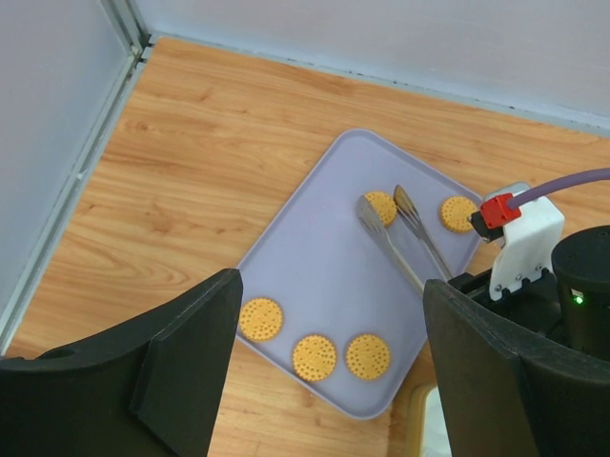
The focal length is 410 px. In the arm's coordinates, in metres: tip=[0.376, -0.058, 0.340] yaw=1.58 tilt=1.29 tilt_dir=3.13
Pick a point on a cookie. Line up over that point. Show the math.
Cookie: pixel (313, 352)
Spot straight below the gripper: (311, 368)
Error right in the image ≈ 0.001 m
Error up in the image ≈ 0.017 m
Image right, in the arm's axes = (cos(yaw), sin(yaw)) = (cos(1.58), sin(1.58)) = (-0.009, 1.000)
Image up, in the arm's axes = (-sin(yaw), cos(yaw)) = (-1.000, -0.009)
Move = error right * image right + error up * image up = 0.001 * (-0.009, 1.000) + 0.017 * (-1.000, -0.009) = (-0.017, 0.001) m
Target = tip + move = (0.376, -0.058) + (-0.017, 0.001) = (0.359, -0.057) m
Distance to move = sqrt((-0.017)^2 + 0.001^2) = 0.017 m
Lined up before moving (within 0.02 m)? 0.017 < 0.02, so yes
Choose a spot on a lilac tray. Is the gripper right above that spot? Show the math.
Lilac tray: pixel (315, 266)
Spot straight below the gripper: (311, 368)
Error right in the image ≈ 0.001 m
Error up in the image ≈ 0.116 m
Image right, in the arm's axes = (cos(yaw), sin(yaw)) = (cos(1.58), sin(1.58)) = (-0.009, 1.000)
Image up, in the arm's axes = (-sin(yaw), cos(yaw)) = (-1.000, -0.009)
Move = error right * image right + error up * image up = 0.001 * (-0.009, 1.000) + 0.116 * (-1.000, -0.009) = (-0.116, 0.000) m
Target = tip + move = (0.376, -0.058) + (-0.116, 0.000) = (0.260, -0.058) m
Distance to move = sqrt((-0.116)^2 + 0.000^2) = 0.116 m
Lined up (within 0.02 m)? 0.116 >= 0.02, so no
